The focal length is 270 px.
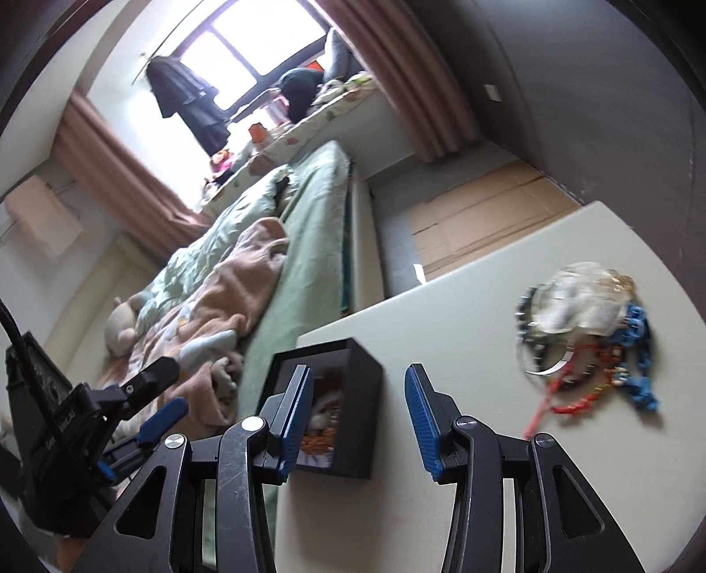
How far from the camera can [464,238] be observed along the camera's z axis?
95.1cm

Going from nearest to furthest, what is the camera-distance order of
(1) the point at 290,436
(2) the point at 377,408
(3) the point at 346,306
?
(1) the point at 290,436 < (2) the point at 377,408 < (3) the point at 346,306

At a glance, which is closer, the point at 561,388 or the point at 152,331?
the point at 561,388

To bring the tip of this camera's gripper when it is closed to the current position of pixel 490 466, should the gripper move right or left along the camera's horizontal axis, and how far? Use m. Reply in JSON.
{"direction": "right", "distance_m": 0.034}

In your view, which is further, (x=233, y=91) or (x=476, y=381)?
(x=233, y=91)

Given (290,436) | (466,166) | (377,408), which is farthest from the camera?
(466,166)

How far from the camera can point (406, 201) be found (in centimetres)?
135.3

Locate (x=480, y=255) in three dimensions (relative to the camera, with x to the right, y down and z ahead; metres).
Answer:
(0.423, -0.165, 0.855)

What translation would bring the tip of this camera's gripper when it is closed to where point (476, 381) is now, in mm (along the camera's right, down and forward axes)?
(96, 27, 72)

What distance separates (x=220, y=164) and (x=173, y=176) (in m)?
0.58

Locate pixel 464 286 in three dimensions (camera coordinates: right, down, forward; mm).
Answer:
(111, -18, 266)

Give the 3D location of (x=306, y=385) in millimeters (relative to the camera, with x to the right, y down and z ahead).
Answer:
(-20, 32, 103)

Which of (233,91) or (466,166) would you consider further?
(233,91)

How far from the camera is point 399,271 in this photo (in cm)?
105.0

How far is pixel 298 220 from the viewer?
69.4 centimetres

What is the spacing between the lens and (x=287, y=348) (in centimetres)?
37.8

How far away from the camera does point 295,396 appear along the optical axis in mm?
94

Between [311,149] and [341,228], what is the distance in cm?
95.5

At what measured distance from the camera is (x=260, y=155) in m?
1.48

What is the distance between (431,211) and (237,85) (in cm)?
225.1

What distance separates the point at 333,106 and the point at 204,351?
150.8 cm

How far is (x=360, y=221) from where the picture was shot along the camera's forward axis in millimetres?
974

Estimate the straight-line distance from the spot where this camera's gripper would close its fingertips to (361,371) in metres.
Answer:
0.10

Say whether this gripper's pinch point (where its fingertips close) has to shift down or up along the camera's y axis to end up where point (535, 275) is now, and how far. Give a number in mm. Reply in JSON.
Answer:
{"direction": "up", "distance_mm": 64}

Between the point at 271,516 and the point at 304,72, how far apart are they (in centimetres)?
225.1

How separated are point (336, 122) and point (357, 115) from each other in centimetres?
13.2

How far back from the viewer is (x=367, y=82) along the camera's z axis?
3.768 ft
